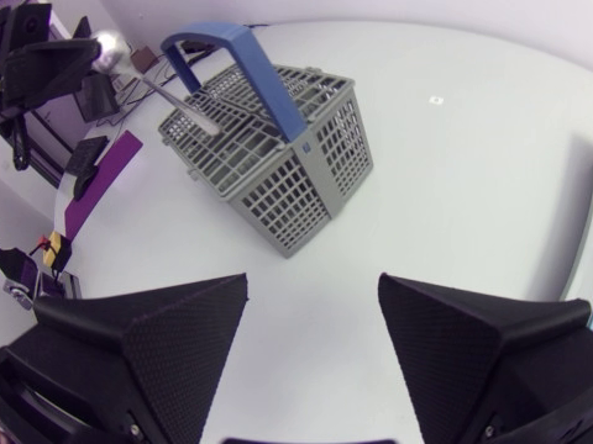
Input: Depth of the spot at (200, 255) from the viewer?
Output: Approx. 34.4 centimeters.
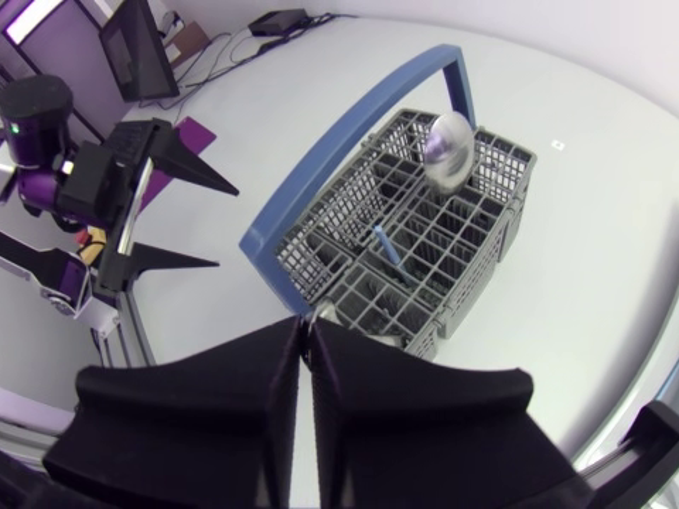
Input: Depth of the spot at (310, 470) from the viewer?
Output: Approx. 27.0 centimeters.
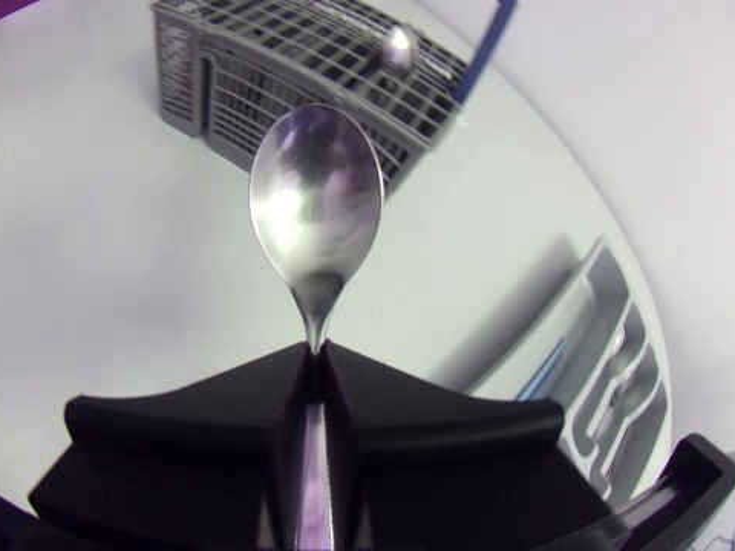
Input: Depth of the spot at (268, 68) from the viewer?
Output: Approx. 16.7 centimeters.
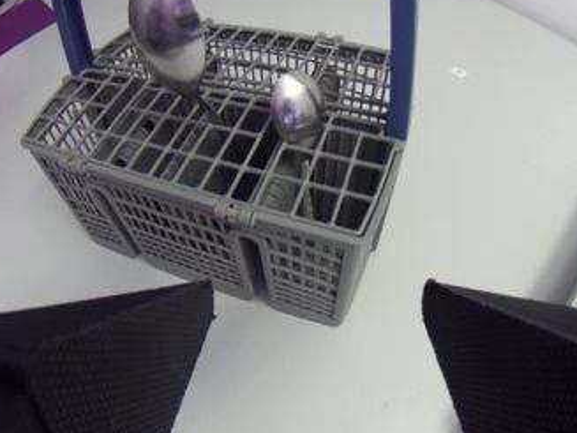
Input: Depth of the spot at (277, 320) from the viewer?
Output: Approx. 26.8 centimeters.
